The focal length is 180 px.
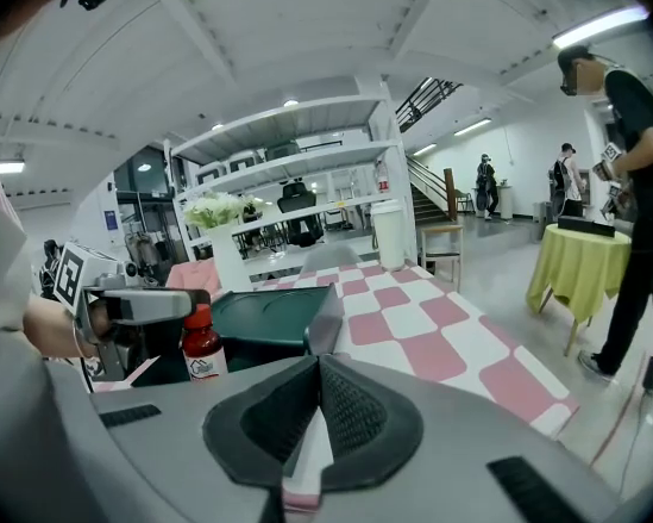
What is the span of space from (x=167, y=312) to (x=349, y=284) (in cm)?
41.6

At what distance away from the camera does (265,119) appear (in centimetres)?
126.5

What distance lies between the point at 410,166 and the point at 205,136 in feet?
18.356

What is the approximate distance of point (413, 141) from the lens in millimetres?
4686

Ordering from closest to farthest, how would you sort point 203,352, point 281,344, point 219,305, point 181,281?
1. point 203,352
2. point 281,344
3. point 219,305
4. point 181,281

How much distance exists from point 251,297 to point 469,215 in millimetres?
6260

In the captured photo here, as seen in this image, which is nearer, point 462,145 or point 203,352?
point 203,352

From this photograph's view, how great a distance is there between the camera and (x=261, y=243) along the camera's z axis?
18.643 ft

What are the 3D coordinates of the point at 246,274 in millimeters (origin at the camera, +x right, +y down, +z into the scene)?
(-263, 42, 562)

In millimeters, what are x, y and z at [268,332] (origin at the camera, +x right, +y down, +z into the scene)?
(-76, 93, 218)

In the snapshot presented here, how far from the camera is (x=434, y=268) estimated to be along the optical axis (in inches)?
81.33

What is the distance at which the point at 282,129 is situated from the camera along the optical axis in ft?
4.966

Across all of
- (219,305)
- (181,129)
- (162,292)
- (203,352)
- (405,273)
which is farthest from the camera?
(181,129)

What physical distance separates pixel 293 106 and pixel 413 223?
4.564 feet

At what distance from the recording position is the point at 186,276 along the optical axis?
1362mm

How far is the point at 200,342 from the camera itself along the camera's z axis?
15.3 cm

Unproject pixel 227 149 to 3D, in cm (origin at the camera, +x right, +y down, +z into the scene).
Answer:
(-102.5, -118.6, 157.8)

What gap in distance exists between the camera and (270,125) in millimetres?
1394

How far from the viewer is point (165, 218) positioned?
15.371 ft

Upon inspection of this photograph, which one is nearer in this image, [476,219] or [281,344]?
[281,344]

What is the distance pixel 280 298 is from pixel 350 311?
14.3 cm

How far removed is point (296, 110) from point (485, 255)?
9.707 ft

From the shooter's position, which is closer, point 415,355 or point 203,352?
point 203,352
